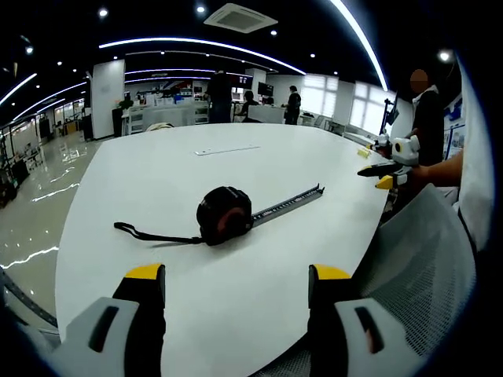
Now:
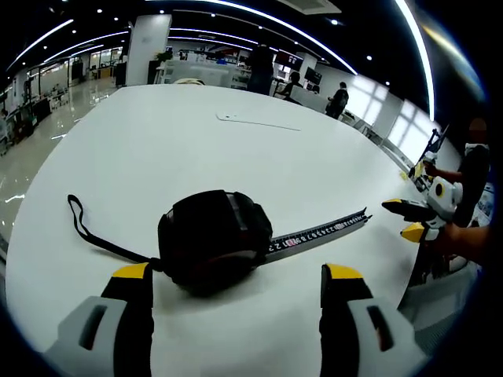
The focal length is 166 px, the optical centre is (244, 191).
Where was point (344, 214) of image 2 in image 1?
[301, 191]
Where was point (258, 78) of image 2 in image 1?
[219, 107]
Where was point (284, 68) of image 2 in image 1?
[237, 90]
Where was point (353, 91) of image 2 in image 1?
[306, 91]
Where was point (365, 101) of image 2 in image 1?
[320, 97]
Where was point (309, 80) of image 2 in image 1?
[262, 94]
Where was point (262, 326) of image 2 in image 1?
[264, 257]
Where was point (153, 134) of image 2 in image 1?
[157, 175]
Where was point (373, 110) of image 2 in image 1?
[329, 102]
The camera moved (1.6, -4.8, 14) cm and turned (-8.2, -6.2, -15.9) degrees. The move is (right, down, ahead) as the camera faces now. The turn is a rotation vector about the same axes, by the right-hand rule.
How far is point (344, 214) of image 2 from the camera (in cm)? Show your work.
Match in image 1: (301, 191)
Lens distortion: too large to triangulate
Depth by eye ≈ 26.4 cm
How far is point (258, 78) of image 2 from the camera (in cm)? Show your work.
Match in image 1: (219, 107)
Lens distortion: too large to triangulate
Depth by eye ≈ 239.0 cm
